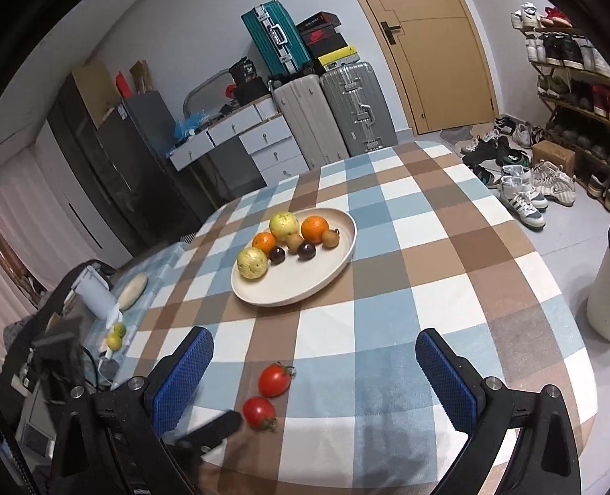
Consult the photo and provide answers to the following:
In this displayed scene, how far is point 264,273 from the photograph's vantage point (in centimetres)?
38.2

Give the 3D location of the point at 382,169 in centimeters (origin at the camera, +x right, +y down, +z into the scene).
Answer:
(17.5, -18.0, 52.1)

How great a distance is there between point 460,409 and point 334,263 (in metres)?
0.29

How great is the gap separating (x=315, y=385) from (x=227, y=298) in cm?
23.1

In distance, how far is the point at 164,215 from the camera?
2.32 m

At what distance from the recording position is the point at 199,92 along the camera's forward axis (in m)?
1.94

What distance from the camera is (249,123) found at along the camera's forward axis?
1620 mm

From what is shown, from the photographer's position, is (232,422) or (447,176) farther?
(447,176)

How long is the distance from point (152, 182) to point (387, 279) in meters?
2.50

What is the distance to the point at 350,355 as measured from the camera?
229 mm

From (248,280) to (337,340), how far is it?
0.20 m

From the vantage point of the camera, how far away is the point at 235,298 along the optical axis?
0.38 meters

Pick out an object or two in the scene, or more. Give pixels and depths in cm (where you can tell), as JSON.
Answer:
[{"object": "cream plate", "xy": [303, 291]}, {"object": "side table", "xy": [157, 274], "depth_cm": 89.7}]

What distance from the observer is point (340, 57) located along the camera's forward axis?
1.33 meters

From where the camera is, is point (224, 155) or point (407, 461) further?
point (224, 155)

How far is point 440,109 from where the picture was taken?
6.585 ft

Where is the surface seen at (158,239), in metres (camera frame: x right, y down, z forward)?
(-1.769, -0.120, 2.588)

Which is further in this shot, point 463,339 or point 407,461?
point 463,339
